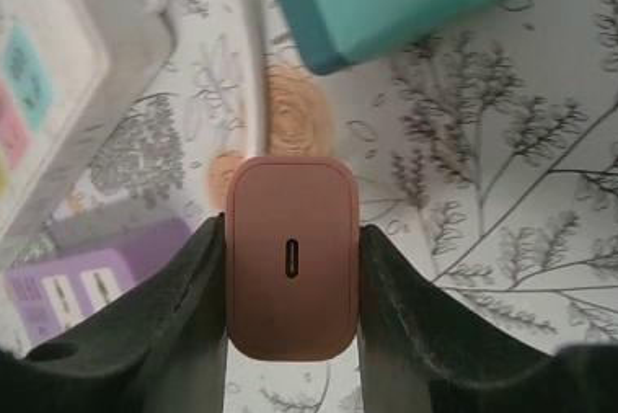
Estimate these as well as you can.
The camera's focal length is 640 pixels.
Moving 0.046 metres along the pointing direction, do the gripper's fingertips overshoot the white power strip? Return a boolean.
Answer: false
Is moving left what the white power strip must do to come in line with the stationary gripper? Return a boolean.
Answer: false
